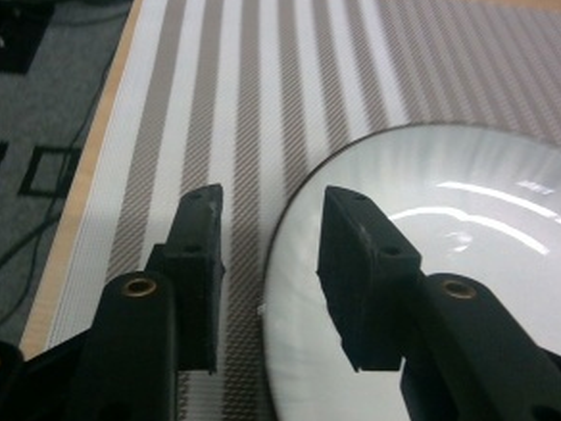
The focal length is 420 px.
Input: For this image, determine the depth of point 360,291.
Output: 8.2 cm
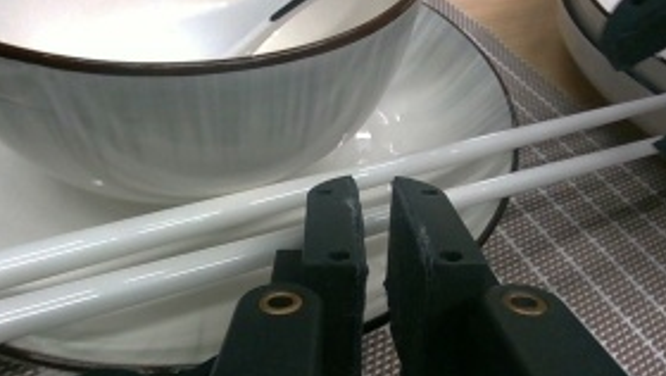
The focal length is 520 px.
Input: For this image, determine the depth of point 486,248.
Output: 15.7 cm
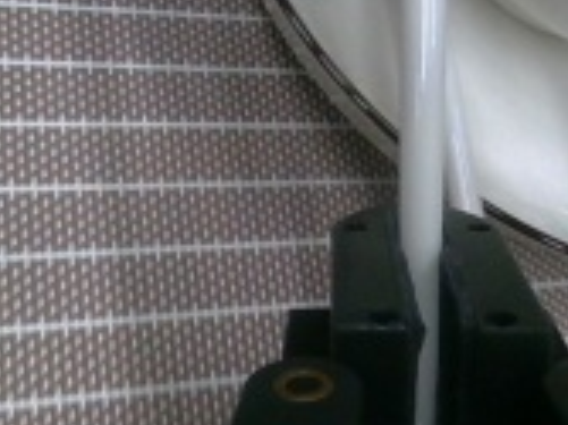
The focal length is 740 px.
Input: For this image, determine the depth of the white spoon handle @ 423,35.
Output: 8.4 cm
